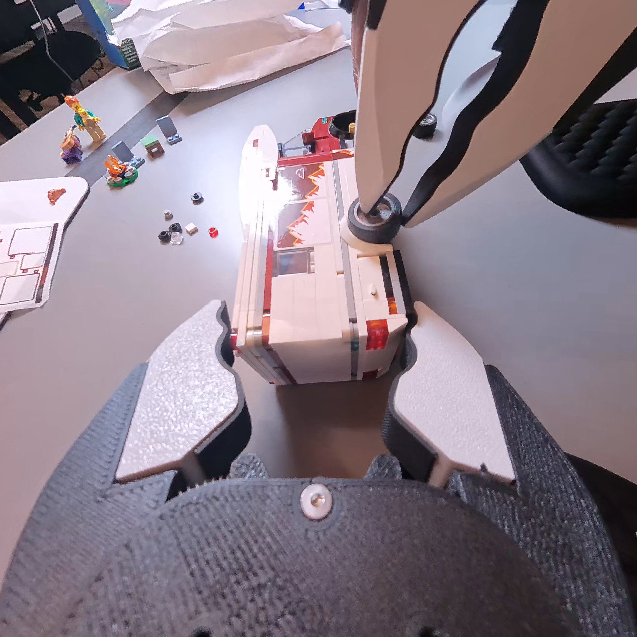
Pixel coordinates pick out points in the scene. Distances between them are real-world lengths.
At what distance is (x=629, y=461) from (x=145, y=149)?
47.9 cm

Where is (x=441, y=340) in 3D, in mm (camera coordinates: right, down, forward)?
(45, 8, 97)

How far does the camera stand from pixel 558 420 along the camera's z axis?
0.466 feet

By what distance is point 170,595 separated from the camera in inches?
1.55

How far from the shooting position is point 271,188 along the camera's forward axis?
14.7cm

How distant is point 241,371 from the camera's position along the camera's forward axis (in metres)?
0.172

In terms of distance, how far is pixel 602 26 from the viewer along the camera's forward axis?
72 millimetres

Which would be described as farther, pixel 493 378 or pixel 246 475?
pixel 493 378

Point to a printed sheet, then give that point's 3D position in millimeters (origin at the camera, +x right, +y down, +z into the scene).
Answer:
(24, 262), at (-253, -48, 230)

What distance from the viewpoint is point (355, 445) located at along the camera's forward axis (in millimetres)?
146

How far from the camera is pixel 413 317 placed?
106mm

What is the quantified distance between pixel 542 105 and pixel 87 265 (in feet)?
1.010

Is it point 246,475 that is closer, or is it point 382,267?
point 246,475

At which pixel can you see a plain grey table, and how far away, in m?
[113,310], 0.205 m

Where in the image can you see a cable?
(46, 44)

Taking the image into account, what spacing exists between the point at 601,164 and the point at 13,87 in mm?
2353

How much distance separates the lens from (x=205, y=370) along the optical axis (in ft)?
0.275

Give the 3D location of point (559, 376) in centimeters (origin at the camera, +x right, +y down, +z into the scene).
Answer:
(13.8, 3.3, 15.2)

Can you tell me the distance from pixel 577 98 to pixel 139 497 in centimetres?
15.9

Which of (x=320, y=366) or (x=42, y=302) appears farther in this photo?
(x=42, y=302)
